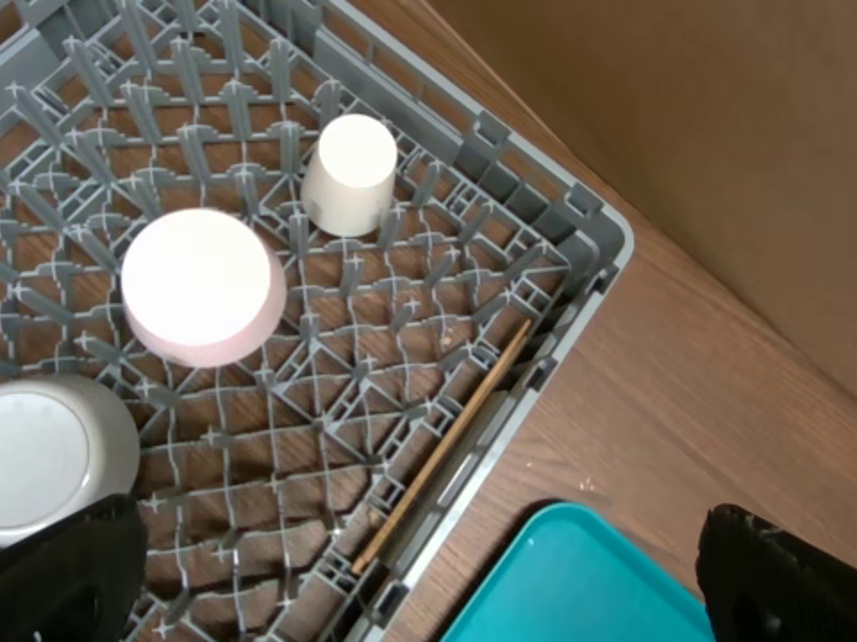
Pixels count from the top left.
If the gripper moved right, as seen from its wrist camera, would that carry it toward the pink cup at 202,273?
no

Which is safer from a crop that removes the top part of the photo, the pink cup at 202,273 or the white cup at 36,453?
the white cup

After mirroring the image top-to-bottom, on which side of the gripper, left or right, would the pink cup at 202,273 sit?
left

